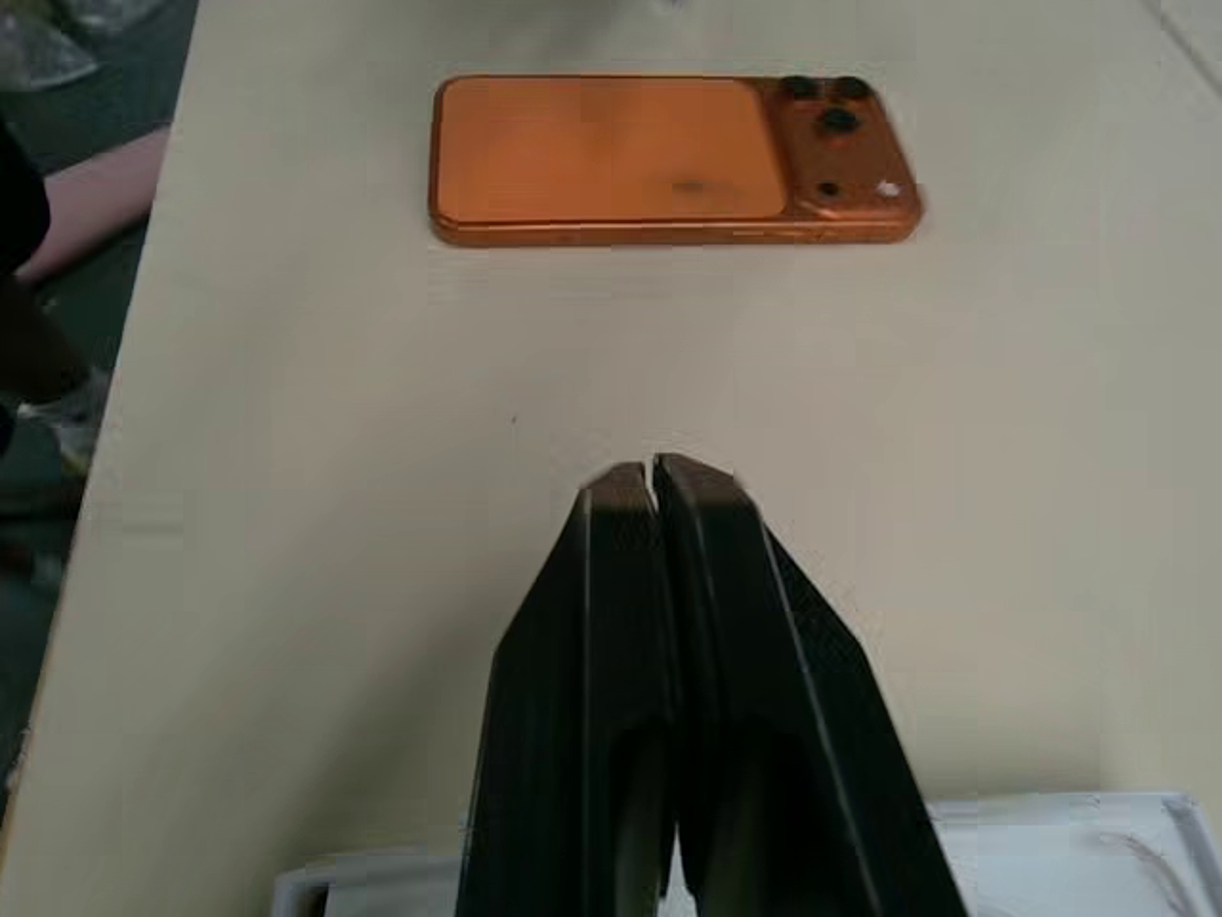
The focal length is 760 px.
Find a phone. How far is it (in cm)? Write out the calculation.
Pixel: (650, 163)
Edge pixels: (430, 160), (905, 160)
Apparent span = 905 - 430 = 475 px
Real span ≈ 15.4 cm
Distance = focal length × real span / apparent span = 760 × 15.4 / 475 = 24.6 cm
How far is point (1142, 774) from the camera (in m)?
0.164
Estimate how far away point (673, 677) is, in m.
0.062
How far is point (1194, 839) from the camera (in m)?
0.153
